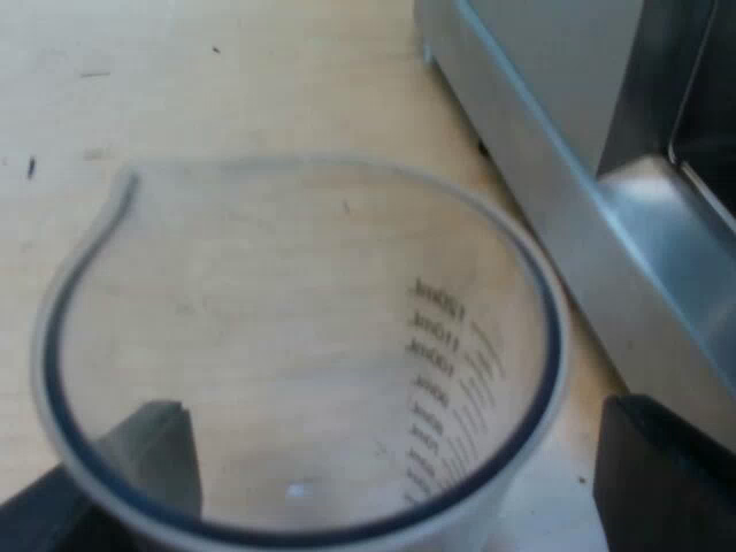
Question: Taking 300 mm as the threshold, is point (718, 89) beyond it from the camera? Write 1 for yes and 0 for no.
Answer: 0

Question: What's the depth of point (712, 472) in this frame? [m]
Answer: around 0.088 m

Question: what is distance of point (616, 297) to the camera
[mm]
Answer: around 179 mm

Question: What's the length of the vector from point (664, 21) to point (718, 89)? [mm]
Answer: around 24 mm

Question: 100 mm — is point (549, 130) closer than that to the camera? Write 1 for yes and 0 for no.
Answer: 0

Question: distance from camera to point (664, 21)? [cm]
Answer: around 16.2 cm

